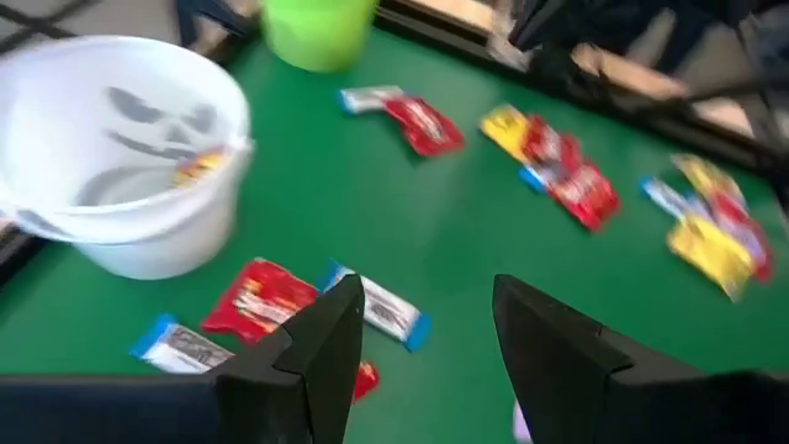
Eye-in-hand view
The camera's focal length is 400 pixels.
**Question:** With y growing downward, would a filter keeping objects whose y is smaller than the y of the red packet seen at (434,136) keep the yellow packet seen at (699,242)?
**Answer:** no

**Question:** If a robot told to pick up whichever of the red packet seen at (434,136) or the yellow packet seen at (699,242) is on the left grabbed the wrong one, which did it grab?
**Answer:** the yellow packet

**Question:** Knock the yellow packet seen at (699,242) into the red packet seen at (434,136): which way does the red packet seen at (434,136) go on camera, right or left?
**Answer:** left

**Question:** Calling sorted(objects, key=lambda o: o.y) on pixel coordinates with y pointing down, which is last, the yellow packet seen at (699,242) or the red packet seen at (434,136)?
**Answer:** the yellow packet

